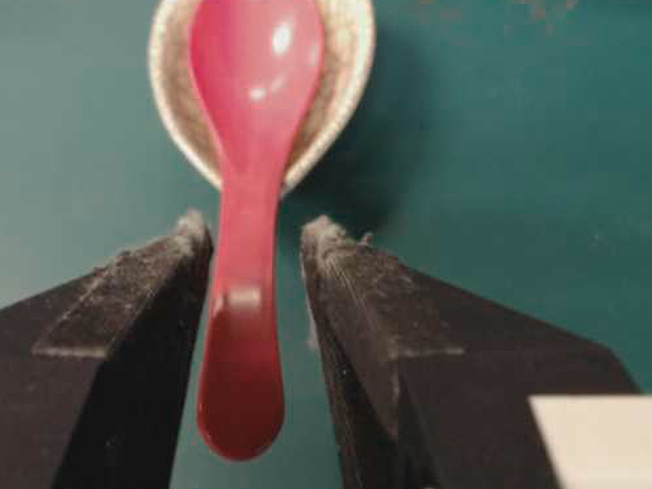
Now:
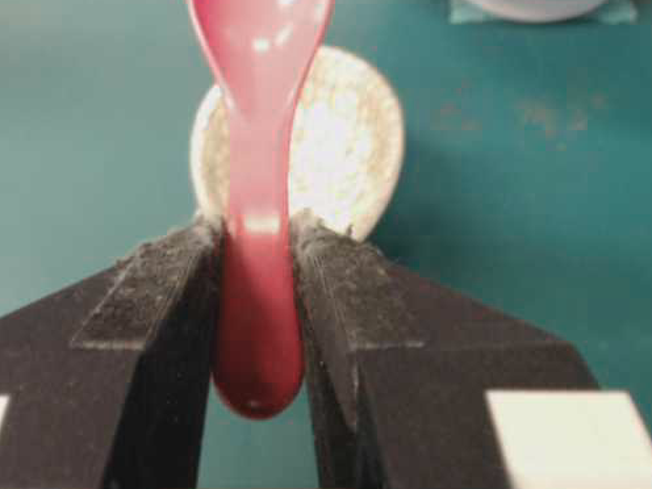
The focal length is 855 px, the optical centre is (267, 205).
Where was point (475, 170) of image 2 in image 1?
[454, 61]
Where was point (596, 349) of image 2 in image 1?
[583, 243]
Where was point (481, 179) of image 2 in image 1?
[461, 70]
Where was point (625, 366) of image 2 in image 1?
[614, 260]
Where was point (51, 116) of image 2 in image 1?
[5, 32]
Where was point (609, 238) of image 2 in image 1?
[599, 125]
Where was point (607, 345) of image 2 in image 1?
[596, 238]
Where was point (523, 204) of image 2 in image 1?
[506, 94]
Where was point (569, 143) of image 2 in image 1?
[557, 26]
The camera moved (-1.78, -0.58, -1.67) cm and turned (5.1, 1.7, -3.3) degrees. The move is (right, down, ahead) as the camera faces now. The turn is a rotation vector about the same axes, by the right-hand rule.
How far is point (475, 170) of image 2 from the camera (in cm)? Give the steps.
Same point in image 1: (454, 61)
Lens distortion: small
Without the rotation = (454, 61) rotated by (-5.1, -1.7, 3.3) degrees = (431, 149)
Shift in x = 431 − 475 = -44 px
Pixels from centre = 431 − 267 = 164 px
Depth = (focal length × move right − pixels from centre × move ahead) / shift = (855 × (-1.78) − 164 × (-1.67)) / (-44) = (-1521.9 − (-273.88)) / (-44) = -1248.02 / (-44) = 28.4 cm
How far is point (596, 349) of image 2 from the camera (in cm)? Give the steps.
Same point in image 1: (583, 243)
Lens distortion: small
Without the rotation = (583, 243) rotated by (-5.1, -1.7, 3.3) degrees = (552, 336)
Shift in x = 552 − 596 = -44 px
Pixels from centre = 552 − 267 = 285 px
Depth = (focal length × move right − pixels from centre × move ahead) / shift = (855 × (-1.78) − 285 × (-1.67)) / (-44) = (-1521.9 − (-475.95)) / (-44) = -1045.95 / (-44) = 23.8 cm
